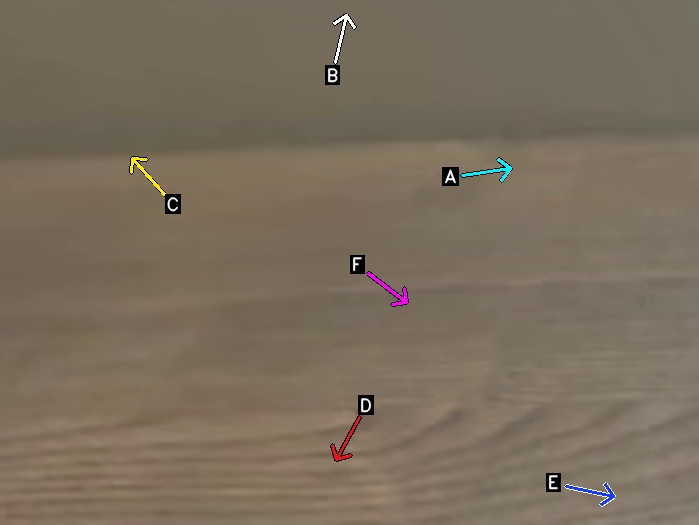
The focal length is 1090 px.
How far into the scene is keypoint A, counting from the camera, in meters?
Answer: Approx. 0.573 m
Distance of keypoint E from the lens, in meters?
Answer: Approx. 0.345 m
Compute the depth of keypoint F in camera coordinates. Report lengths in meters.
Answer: Approx. 0.472 m
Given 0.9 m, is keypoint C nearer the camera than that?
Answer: Yes
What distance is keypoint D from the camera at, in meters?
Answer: Approx. 0.385 m
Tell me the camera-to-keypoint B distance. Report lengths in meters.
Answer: Approx. 0.603 m
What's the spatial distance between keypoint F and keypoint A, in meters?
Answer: Approx. 0.136 m
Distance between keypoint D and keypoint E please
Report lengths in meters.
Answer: Approx. 0.098 m
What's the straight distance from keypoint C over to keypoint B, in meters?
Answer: Approx. 0.152 m
